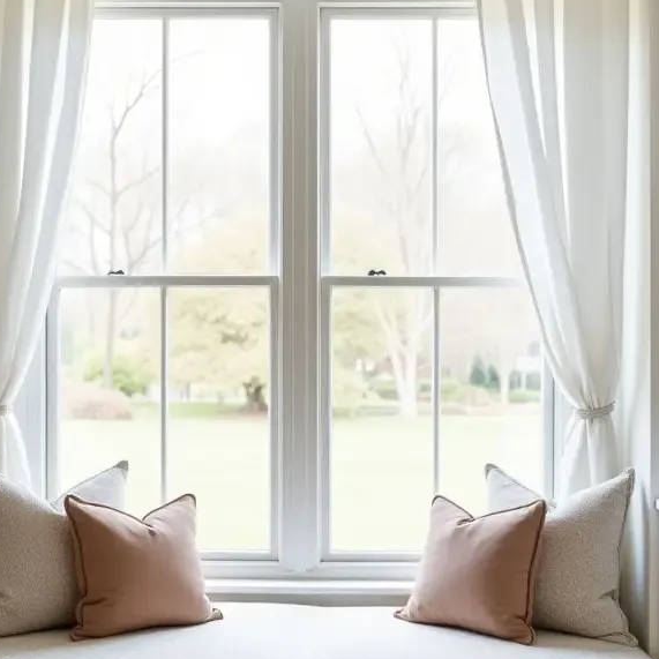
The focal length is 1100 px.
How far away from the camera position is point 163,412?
130 inches

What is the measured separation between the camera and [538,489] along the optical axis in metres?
3.30

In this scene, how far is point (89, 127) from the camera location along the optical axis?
331 centimetres

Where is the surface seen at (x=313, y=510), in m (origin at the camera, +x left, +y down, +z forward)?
(0.05, 0.54, 3.27)

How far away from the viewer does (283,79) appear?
3.29 m

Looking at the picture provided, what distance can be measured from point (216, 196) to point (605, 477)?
54.9 inches

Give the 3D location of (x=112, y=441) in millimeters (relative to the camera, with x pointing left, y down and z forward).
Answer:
(658, 340, 3299)

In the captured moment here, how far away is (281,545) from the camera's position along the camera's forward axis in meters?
3.27

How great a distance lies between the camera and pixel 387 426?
331 cm

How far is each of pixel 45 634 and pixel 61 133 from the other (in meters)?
1.34

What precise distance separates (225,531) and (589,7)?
1809mm

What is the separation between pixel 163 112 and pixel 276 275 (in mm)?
597

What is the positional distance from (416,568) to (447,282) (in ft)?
2.84

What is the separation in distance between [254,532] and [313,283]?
0.77m

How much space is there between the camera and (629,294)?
305 cm

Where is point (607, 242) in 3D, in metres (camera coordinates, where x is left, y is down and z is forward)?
(-0.75, -0.23, 2.99)

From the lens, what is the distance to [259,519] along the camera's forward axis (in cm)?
330

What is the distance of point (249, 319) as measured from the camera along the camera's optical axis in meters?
3.31
